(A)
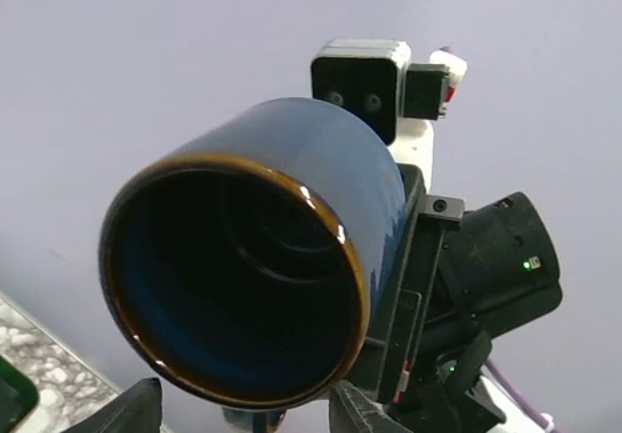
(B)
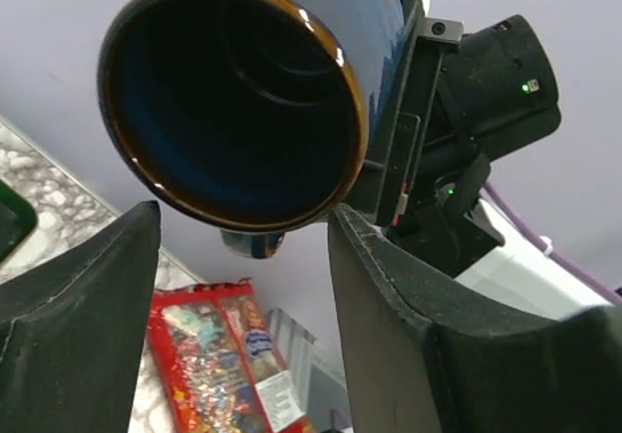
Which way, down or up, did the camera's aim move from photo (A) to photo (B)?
Down

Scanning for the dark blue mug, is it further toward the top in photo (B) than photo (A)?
Yes

